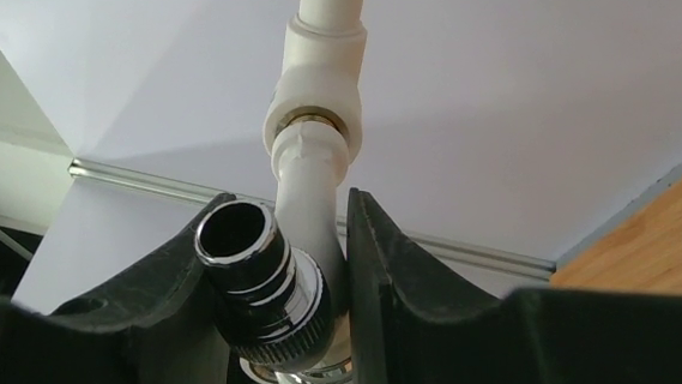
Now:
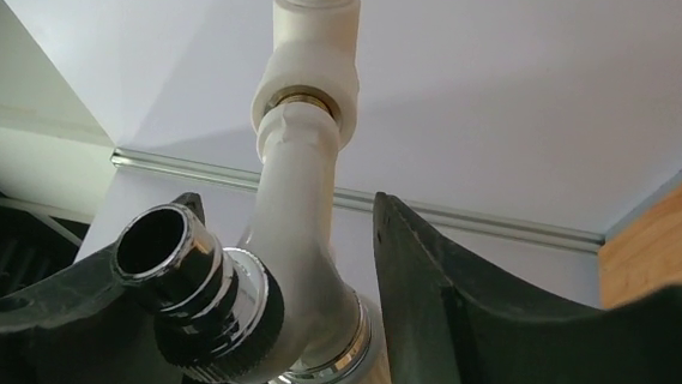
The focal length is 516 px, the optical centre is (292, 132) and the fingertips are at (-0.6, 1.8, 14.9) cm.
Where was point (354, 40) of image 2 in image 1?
[359, 67]
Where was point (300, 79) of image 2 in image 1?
[313, 101]
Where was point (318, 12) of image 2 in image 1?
[330, 40]
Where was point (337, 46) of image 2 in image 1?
[347, 72]
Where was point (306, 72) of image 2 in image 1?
[319, 94]
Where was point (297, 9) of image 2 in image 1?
[311, 35]
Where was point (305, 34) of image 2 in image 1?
[317, 59]
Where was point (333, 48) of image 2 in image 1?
[344, 74]
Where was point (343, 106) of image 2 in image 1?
[351, 127]
